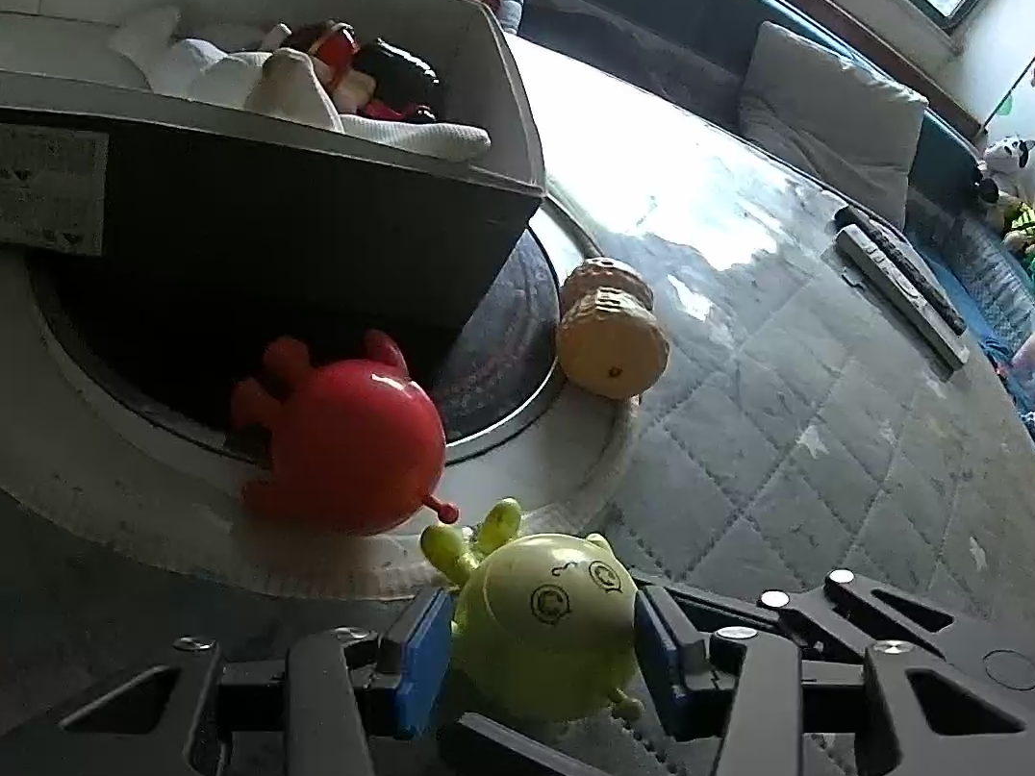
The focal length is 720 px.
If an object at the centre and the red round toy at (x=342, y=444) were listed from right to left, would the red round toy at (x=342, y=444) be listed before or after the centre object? after
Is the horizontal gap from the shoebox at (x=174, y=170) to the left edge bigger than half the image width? no
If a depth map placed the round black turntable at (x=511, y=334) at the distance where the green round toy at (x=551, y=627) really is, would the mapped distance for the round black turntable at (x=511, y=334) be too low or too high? too low
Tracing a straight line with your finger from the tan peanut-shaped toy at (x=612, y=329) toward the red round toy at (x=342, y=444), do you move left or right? left
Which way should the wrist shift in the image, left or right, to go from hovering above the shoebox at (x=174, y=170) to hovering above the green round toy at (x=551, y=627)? right
